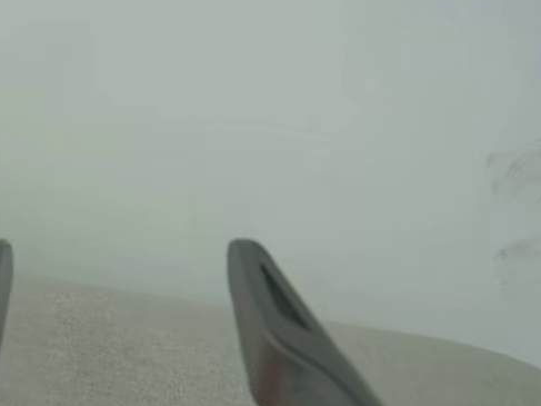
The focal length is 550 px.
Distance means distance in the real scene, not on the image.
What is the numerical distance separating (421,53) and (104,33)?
31.2cm

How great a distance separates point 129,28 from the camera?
1.788 ft

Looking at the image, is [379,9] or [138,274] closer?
[379,9]

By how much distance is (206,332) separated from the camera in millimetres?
409

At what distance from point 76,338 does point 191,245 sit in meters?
0.284

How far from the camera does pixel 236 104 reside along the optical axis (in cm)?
58.2

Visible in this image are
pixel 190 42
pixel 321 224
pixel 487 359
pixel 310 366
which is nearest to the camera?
pixel 310 366

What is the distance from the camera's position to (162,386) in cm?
33.1

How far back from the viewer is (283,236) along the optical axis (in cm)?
63.7

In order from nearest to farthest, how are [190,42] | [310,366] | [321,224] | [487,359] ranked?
[310,366]
[487,359]
[190,42]
[321,224]

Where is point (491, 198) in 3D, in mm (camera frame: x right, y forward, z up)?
(221, 640, 4)

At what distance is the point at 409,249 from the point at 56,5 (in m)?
0.462

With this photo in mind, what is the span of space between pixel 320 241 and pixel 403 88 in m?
0.180

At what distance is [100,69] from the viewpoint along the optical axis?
0.555 meters

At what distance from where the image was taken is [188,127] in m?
0.585

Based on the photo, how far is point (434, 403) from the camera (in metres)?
0.400

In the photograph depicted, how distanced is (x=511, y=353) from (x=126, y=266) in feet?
1.500

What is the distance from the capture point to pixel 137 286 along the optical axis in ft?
2.104

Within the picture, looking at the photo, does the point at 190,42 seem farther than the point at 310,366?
Yes

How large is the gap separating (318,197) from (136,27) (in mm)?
265

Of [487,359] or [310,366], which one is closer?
[310,366]

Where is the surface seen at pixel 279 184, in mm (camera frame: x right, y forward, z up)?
(7, 616, 21)

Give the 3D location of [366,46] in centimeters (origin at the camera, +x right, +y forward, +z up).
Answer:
(8.8, 57.6, 15.2)
